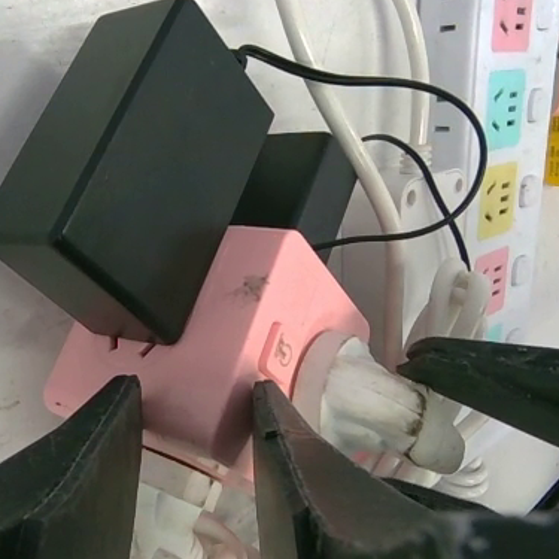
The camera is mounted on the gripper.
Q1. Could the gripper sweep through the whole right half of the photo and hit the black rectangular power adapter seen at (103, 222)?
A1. no

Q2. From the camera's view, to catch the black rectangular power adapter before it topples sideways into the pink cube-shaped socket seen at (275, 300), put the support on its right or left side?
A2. right

